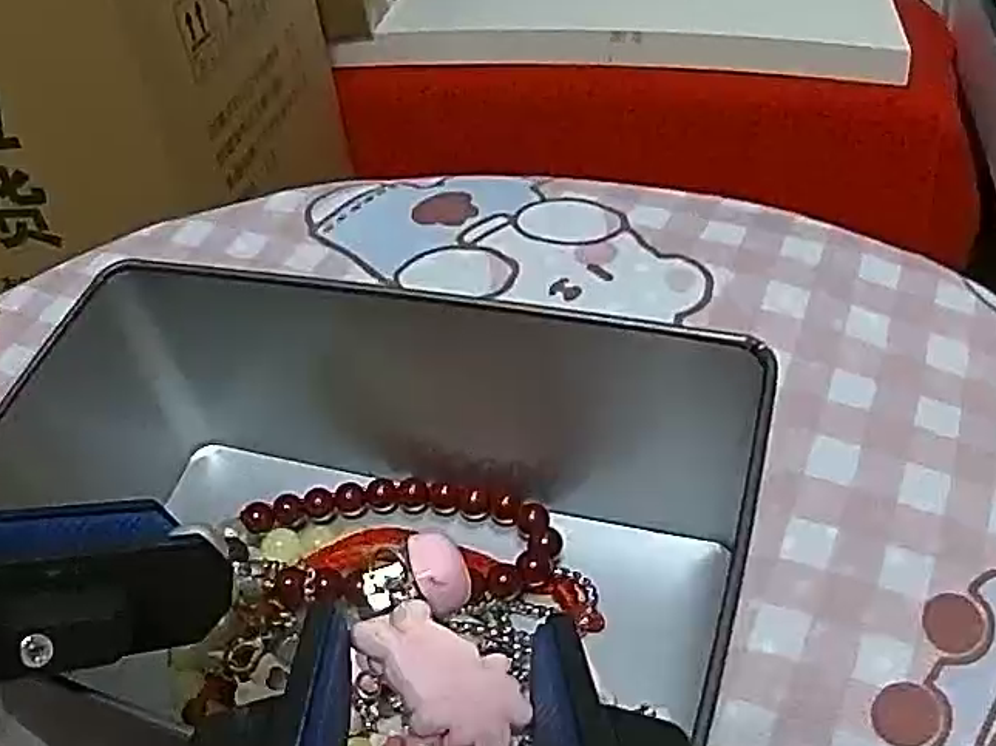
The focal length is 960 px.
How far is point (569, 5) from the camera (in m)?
1.071
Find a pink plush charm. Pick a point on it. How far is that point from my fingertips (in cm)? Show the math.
Where the fingertips would meet: at (441, 666), depth ≈ 12.9 cm
Pink plush charm: at (457, 694), depth ≈ 15.2 cm
Ahead = object depth − fingertip depth = 15.2 − 12.9 = 2.3 cm
Right of the fingertips ≈ 0.3 cm
Down from the fingertips ≈ 1.1 cm
Total distance = √(ahead² + right² + down²) = √(2.3² + 0.3² + 1.1²) = 2.6 cm
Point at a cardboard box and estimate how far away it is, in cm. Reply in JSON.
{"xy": [47, 3], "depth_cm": 67.8}
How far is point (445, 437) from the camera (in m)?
0.210
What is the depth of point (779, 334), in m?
0.243
